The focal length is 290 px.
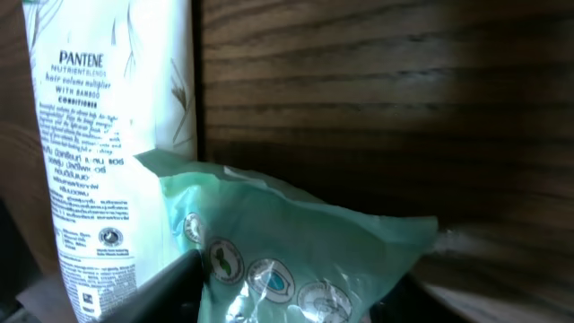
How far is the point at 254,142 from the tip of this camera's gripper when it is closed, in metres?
0.044

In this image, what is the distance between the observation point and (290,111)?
0.303 feet

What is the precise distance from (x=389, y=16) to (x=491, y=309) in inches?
3.41

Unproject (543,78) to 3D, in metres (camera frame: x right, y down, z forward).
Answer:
(0.053, -0.017, 0.059)

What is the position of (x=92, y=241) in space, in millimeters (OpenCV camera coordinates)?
(-71, 30, 106)

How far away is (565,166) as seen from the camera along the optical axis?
6.3 centimetres

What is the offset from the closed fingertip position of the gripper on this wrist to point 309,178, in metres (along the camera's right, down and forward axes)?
(0.009, -0.029, 0.003)

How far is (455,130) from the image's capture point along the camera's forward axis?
0.071 m

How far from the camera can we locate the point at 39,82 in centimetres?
10.2

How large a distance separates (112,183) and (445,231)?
4.24 inches

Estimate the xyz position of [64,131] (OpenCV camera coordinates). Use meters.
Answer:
(-0.076, -0.010, 0.099)

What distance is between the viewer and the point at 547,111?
6.1cm

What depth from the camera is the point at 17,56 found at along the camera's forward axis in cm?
16.9

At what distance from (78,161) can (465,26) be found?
0.120m

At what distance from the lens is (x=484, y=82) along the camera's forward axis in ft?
0.211

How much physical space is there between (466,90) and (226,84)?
7.2 centimetres

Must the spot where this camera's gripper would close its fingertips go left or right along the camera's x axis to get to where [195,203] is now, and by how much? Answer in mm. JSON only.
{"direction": "left", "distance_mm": 25}

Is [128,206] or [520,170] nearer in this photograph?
[520,170]

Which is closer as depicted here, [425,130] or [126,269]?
[425,130]

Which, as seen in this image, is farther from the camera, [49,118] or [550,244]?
[49,118]

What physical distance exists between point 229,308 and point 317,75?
6.9cm

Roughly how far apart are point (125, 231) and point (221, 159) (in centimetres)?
4.4

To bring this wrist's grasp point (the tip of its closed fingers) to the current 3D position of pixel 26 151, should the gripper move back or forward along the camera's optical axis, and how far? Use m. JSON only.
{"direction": "forward", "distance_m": 0.126}

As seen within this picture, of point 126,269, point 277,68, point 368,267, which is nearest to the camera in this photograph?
point 368,267

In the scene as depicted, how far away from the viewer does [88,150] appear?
0.098 metres

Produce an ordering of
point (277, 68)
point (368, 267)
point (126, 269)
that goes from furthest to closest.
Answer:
point (126, 269), point (277, 68), point (368, 267)

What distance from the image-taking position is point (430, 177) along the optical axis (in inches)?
3.08
